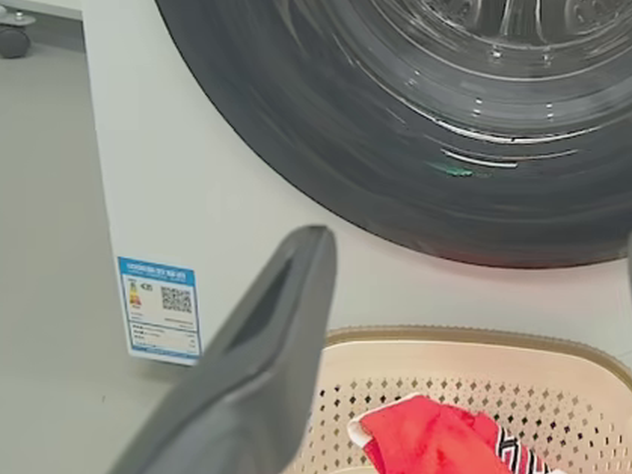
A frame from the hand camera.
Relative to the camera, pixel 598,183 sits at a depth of 434mm.
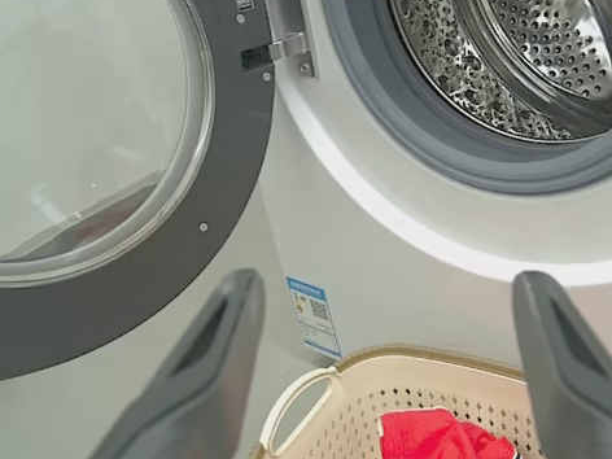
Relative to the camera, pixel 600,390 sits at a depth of 75mm.
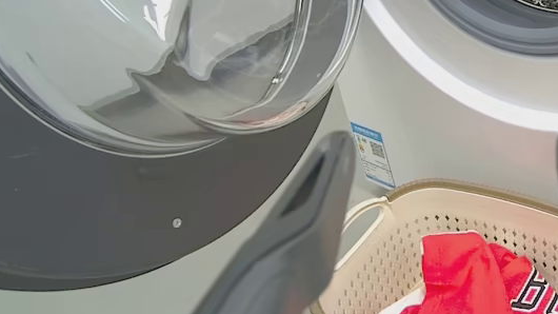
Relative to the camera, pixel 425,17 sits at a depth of 497mm.
